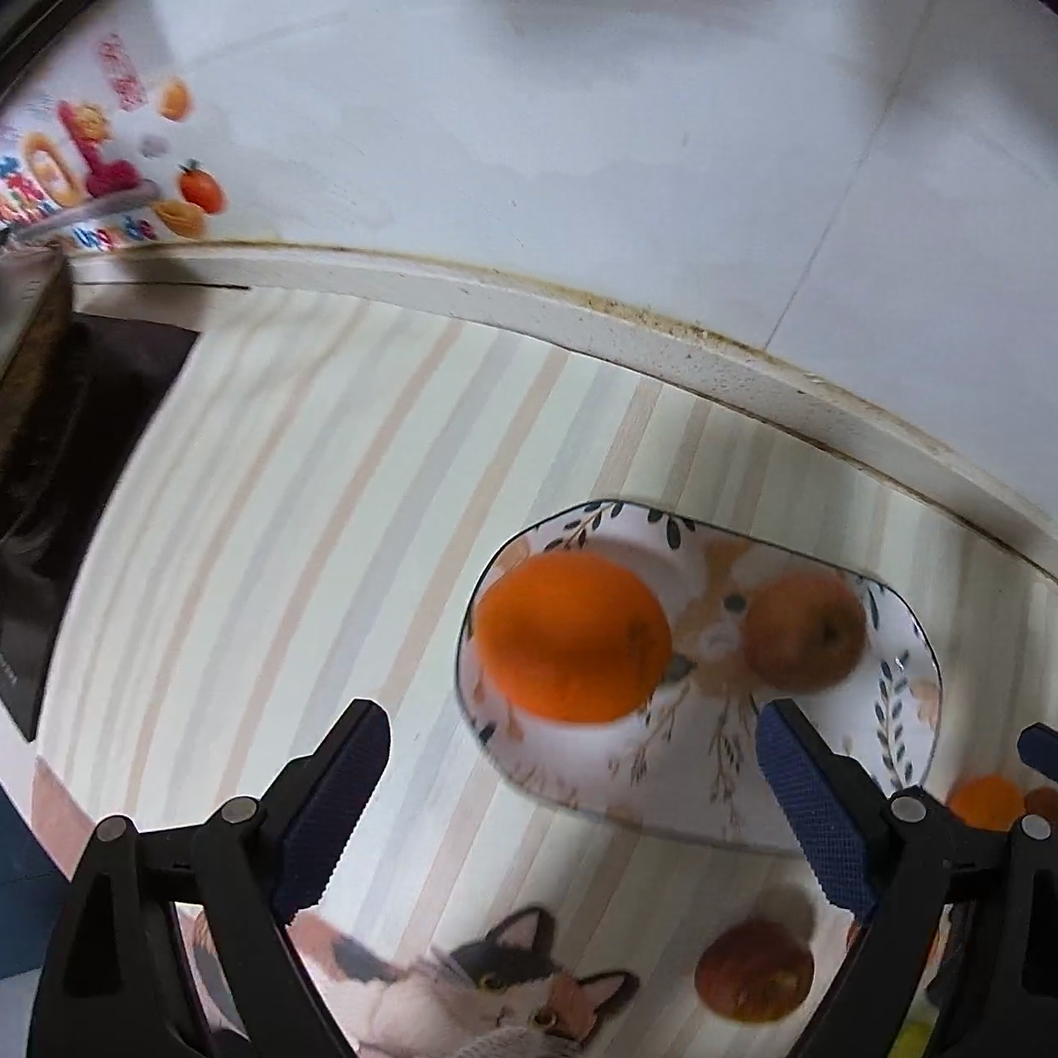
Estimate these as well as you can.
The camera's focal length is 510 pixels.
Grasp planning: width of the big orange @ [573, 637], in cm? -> 7.2 cm.
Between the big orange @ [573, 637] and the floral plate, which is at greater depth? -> The floral plate.
